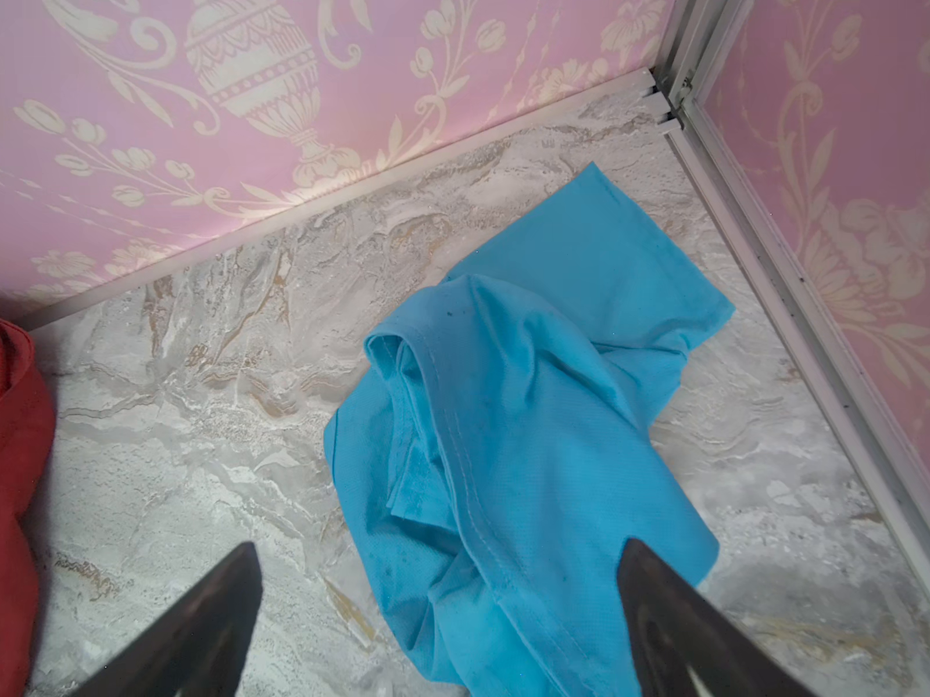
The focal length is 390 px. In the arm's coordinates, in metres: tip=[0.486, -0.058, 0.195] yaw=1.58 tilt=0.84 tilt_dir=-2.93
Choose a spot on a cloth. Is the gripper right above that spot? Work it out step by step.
Cloth: at (500, 475)
Going straight down, the gripper lands at: (475, 529)
Offset right in the image: about 0.011 m
Offset up in the image: about 0.022 m
Image right, in the arm's axes = (cos(yaw), sin(yaw)) = (cos(1.58), sin(1.58)) = (-0.009, 1.000)
Image up, in the arm's axes = (-sin(yaw), cos(yaw)) = (-1.000, -0.009)
Move = offset right * image right + offset up * image up = 0.011 * (-0.009, 1.000) + 0.022 * (-1.000, -0.009) = (-0.022, 0.011) m
Goal = tip + move = (0.486, -0.058) + (-0.022, 0.011) = (0.464, -0.047) m
Distance to move = sqrt((-0.022)^2 + 0.011^2) = 0.025 m
Lined up (within 0.02 m)? 0.025 >= 0.02, so no
